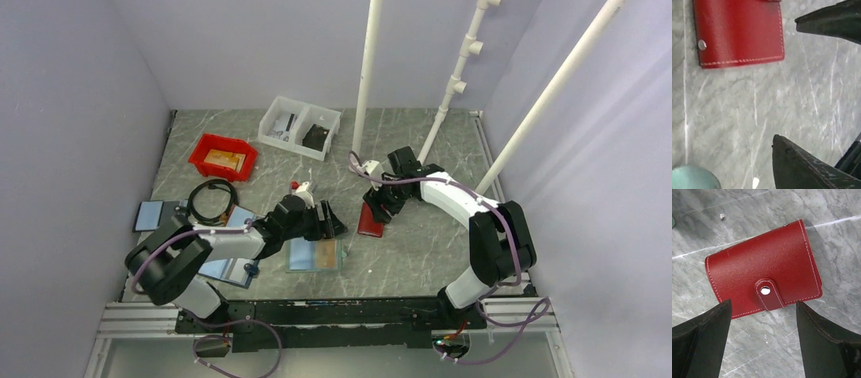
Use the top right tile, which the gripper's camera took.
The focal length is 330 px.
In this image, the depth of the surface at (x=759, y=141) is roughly 0.281 m.
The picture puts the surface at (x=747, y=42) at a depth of 0.217 m.
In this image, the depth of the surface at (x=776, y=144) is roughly 0.143 m.
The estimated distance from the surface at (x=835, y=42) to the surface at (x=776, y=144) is 0.269 m.
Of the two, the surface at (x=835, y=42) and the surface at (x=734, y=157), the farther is the surface at (x=835, y=42).
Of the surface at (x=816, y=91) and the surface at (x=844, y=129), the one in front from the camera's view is the surface at (x=816, y=91).
